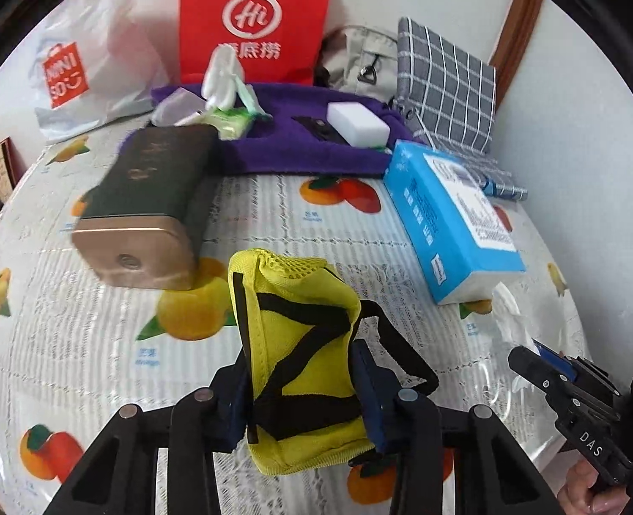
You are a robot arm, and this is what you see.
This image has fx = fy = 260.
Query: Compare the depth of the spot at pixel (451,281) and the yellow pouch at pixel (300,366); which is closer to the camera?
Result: The yellow pouch at pixel (300,366)
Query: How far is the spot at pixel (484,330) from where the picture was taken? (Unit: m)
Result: 0.193 m
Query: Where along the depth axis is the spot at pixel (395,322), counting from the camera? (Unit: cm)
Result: 17.9 cm
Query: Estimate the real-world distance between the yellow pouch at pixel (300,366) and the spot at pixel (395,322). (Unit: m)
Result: 0.100 m
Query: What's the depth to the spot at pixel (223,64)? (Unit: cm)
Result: 21.3 cm
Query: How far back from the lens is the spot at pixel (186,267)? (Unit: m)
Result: 0.142 m
